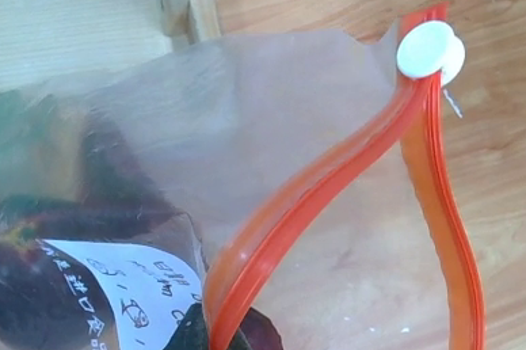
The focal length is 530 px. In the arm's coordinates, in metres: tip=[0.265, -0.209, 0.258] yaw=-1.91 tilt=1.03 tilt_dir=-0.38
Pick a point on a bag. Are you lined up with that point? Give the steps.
Bag: pixel (239, 172)
Going straight down, the gripper lands at: (213, 321)
Error right in the image ≈ 0.030 m
Error up in the image ≈ 0.112 m
Image right, in the arm's axes = (cos(yaw), sin(yaw)) = (cos(-1.91), sin(-1.91)) = (-0.333, -0.943)
Image up, in the arm's axes = (-sin(yaw), cos(yaw)) = (0.943, -0.333)
Move = error right × image right + error up × image up = 0.030 × (-0.333, -0.943) + 0.112 × (0.943, -0.333) = (0.096, -0.066) m
Goal = tip + move = (0.265, -0.209) + (0.096, -0.066) = (0.361, -0.275) m
Length of the move = √(0.096² + (-0.066)²) = 0.116 m
Lined up (within 0.02 m)? 0.116 ≥ 0.02, so no
